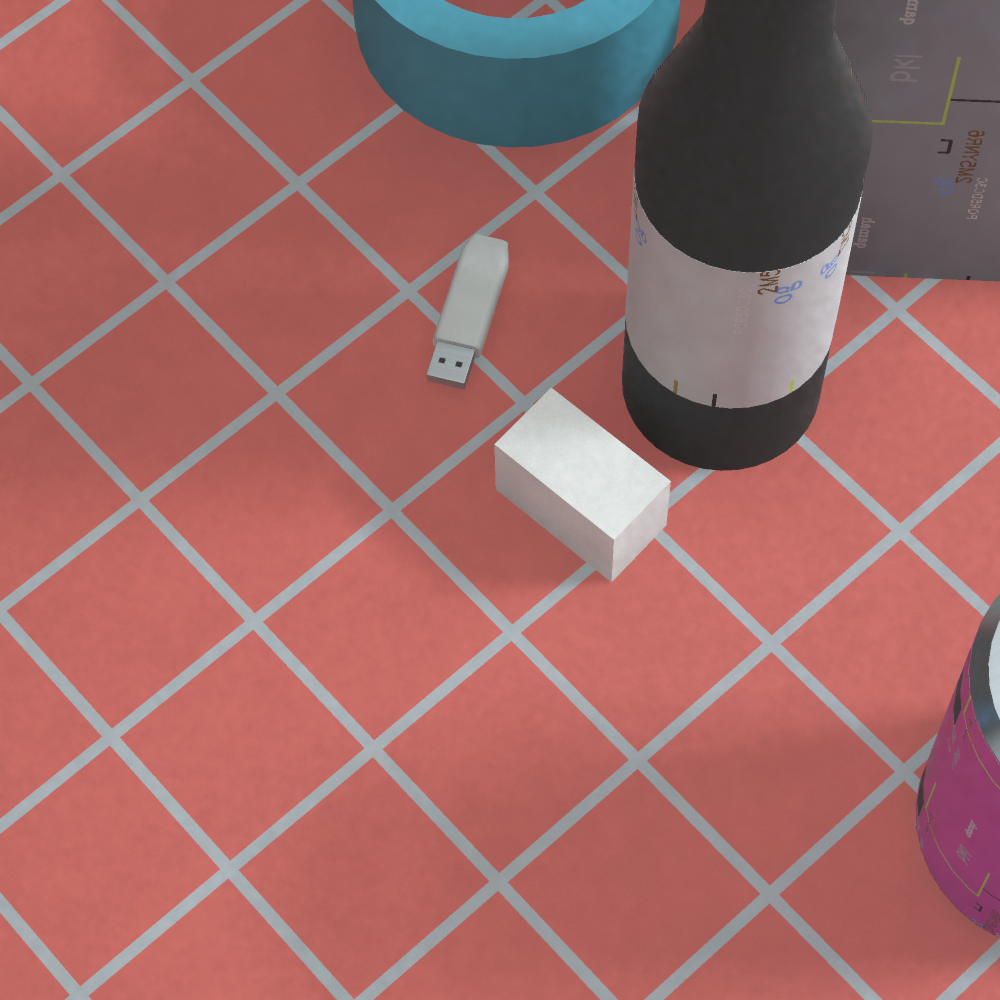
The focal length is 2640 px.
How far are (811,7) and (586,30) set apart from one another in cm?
19.6

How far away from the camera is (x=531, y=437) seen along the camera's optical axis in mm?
757

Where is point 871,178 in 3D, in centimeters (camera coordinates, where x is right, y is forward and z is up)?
(10.7, 76.3, 9.3)

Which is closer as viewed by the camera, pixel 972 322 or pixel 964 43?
pixel 964 43

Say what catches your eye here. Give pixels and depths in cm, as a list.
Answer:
- plug (468, 310): 80.0 cm

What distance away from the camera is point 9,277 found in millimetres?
817

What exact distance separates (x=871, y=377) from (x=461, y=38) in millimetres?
160

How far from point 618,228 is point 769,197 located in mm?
170

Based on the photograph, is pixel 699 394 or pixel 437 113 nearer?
pixel 699 394

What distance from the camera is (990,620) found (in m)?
0.645

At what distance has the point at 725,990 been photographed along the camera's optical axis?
71.6 centimetres

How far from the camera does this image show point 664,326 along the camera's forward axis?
0.723m

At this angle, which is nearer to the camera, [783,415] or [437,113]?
[783,415]

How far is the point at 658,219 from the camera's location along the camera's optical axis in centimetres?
68.1

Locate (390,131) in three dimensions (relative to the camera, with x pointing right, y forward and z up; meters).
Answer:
(-0.035, 0.838, 0.117)

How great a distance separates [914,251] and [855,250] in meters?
0.018

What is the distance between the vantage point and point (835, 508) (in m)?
0.779

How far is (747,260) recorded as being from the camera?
0.676m
